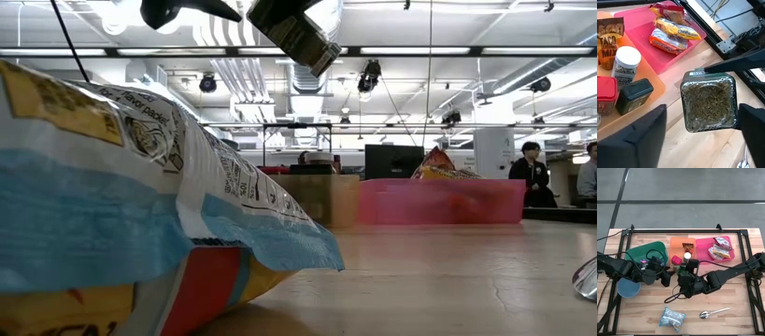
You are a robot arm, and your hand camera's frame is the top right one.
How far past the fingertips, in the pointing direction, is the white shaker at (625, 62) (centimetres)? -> 17.8 cm
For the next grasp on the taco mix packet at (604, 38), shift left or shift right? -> left
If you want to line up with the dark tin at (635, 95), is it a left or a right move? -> left
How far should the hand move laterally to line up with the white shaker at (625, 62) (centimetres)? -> left by 12.4 cm
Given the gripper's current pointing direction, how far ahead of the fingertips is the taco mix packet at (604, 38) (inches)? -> 9.2 in
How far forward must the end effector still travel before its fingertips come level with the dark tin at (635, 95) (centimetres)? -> 16.2 cm
